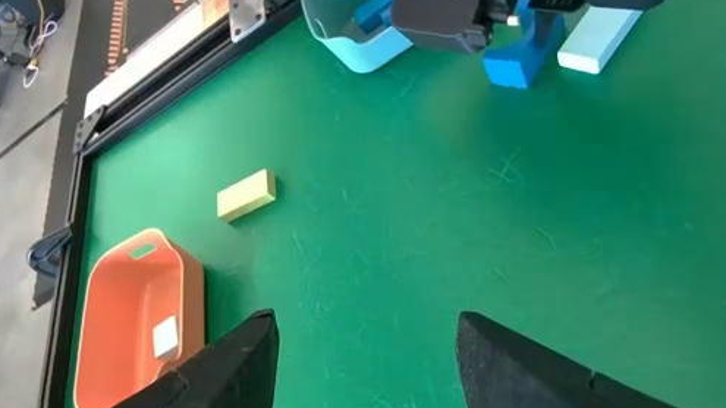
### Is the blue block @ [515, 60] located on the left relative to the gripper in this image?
no

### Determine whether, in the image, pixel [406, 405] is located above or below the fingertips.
below

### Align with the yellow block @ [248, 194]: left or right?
left

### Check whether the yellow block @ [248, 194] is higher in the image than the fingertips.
yes

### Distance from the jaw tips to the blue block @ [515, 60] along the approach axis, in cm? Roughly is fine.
25

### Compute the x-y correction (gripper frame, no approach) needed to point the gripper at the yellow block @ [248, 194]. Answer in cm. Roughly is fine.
8 left and 5 down

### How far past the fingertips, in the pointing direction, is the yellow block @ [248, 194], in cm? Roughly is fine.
34

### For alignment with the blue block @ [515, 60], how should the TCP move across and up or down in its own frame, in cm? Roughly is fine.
12 right and 7 up

